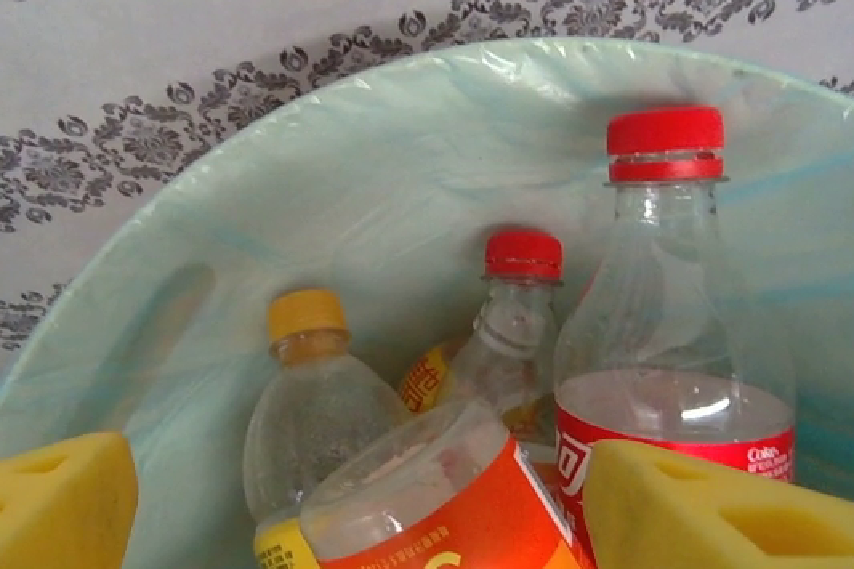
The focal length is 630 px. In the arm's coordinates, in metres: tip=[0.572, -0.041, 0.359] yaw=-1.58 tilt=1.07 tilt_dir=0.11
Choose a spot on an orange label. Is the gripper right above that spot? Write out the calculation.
Orange label: pixel (495, 553)
Going straight down, the gripper lands at: (417, 541)
Error right in the image ≈ 0.018 m
Error up in the image ≈ -0.003 m
Image right, in the arm's axes = (cos(yaw), sin(yaw)) = (cos(-1.58), sin(-1.58)) = (-0.009, -1.000)
Image up, in the arm's axes = (-sin(yaw), cos(yaw)) = (1.000, -0.009)
Move = error right · image right + error up · image up = 0.018 · (-0.009, -1.000) + (-0.003) · (1.000, -0.009) = (-0.003, -0.018) m
Goal = tip + move = (0.572, -0.041) + (-0.003, -0.018) = (0.569, -0.059) m
Distance to move = √((-0.003)² + (-0.018)²) = 0.018 m
Lined up (within 0.02 m)? 0.018 < 0.02, so yes
